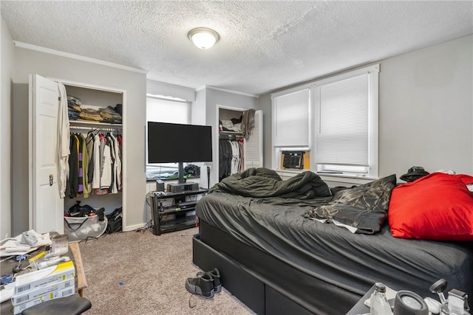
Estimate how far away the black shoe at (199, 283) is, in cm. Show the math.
Edges: (184, 284), (213, 284)
Actual size parallel to the image plane ≈ 24.3 cm
Size in the image = 213 − 184 = 29 px
Focal length ≈ 230 px
Depth = focal length × actual size / size in the image = 230 × 24.3 / 29 = 192.7 cm
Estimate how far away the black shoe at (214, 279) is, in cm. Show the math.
Edges: (198, 272), (219, 292)
Actual size parallel to the image plane ≈ 25.7 cm
Size in the image = √((219 − 198)² + (292 − 272)²) = 29 px
Depth = focal length × actual size / size in the image = 230 × 25.7 / 29 = 203.8 cm
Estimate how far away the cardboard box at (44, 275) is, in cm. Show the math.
Edges: (15, 286), (74, 267)
Actual size parallel to the image plane ≈ 29.2 cm
Size in the image = √((74 − 15)² + (286 − 267)²) = 62 px
Depth = focal length × actual size / size in the image = 230 × 29.2 / 62 = 108.3 cm
